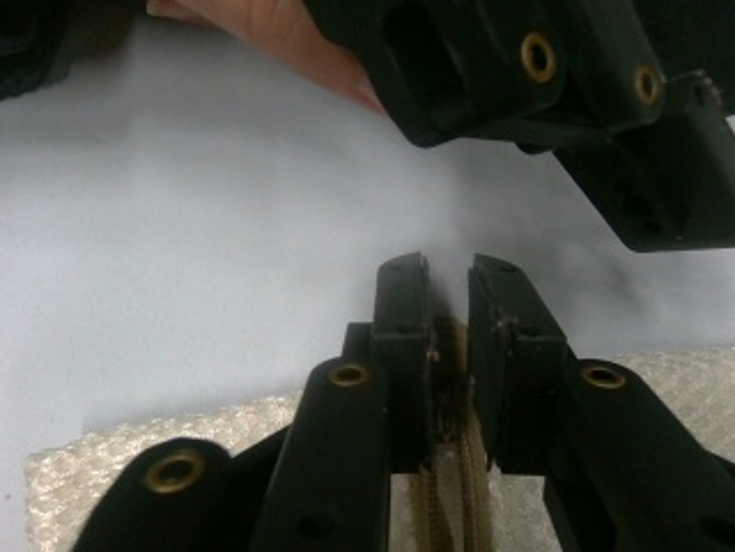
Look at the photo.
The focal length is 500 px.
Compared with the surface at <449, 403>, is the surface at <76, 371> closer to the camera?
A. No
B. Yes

A. No

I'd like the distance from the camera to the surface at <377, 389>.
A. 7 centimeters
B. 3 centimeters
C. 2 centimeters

A. 7 centimeters

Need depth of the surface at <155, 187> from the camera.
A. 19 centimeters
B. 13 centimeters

B. 13 centimeters

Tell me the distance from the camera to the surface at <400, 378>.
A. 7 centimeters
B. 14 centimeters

A. 7 centimeters

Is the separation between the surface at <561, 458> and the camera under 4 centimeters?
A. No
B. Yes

A. No

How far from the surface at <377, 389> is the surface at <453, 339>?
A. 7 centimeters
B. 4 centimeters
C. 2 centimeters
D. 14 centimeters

B. 4 centimeters

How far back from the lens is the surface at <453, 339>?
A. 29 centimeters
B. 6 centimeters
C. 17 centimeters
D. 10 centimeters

D. 10 centimeters

